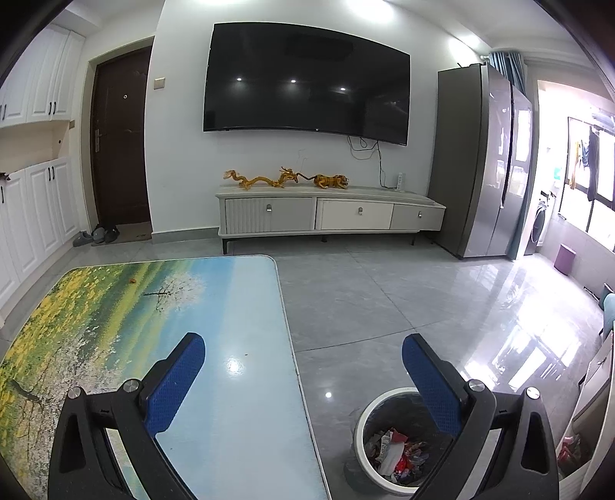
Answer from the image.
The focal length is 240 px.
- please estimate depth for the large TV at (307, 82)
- Looks like 1.26 m.
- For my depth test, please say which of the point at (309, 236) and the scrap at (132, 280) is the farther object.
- My answer is the point at (309, 236).
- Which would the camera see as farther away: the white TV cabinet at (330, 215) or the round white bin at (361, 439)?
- the white TV cabinet
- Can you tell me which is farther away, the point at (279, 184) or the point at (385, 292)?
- I think the point at (279, 184).
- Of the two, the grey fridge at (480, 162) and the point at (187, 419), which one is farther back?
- The grey fridge at (480, 162) is further.
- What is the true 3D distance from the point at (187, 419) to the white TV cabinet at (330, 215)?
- Close to 1.51 m.
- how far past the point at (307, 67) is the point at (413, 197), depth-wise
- Around 0.50 m, I think.
